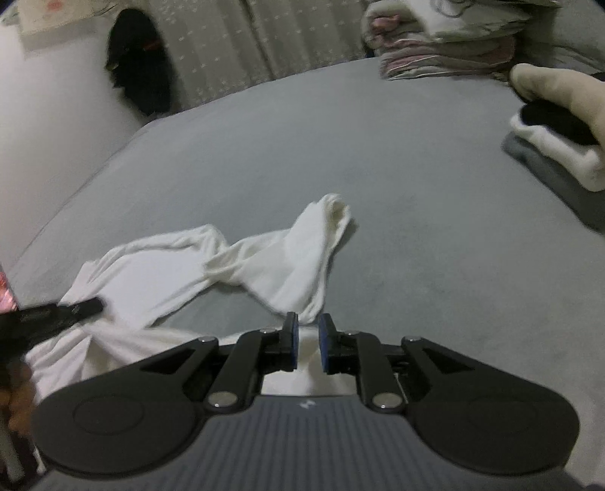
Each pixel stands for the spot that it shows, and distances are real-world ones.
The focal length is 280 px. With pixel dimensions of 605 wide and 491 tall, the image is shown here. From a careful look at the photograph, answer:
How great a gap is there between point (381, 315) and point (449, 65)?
81.6 centimetres

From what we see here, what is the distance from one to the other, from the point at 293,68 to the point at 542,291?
2.361 m

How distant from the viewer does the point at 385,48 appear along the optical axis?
681 millimetres

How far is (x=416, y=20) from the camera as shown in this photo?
22.58 inches

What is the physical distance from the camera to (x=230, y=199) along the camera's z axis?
1.322 ft

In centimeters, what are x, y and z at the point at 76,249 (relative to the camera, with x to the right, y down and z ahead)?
(-53.8, -0.5, 50.1)

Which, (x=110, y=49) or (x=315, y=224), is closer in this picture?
(x=315, y=224)

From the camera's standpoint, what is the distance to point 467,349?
0.161 metres

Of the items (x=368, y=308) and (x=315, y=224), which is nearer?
(x=368, y=308)

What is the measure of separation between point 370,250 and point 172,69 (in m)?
2.658

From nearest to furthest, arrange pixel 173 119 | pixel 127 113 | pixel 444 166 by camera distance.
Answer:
pixel 444 166
pixel 173 119
pixel 127 113

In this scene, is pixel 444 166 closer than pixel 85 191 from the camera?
Yes

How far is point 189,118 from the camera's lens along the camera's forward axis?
1.135 meters

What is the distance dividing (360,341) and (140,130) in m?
1.900

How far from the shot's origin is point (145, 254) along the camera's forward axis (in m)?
0.363

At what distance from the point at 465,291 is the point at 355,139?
12.99 inches

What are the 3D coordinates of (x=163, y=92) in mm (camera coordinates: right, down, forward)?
(-1236, -1381, 1943)

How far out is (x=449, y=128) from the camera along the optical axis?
1.279 feet

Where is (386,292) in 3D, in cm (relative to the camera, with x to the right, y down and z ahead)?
(6.5, 3.2, 21.6)

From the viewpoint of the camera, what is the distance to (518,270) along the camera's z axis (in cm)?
18.6

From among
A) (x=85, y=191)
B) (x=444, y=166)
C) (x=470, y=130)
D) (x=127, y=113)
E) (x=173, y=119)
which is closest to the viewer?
(x=444, y=166)

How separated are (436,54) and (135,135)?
5.499ft

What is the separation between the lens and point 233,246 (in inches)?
10.51
